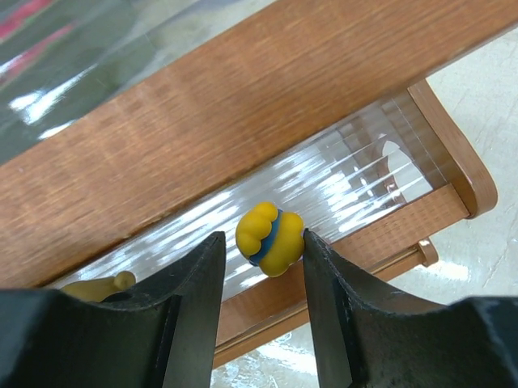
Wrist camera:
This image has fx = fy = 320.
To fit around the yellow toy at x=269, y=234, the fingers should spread 3 centimetres.
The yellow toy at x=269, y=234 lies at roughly 13 centimetres from the camera.
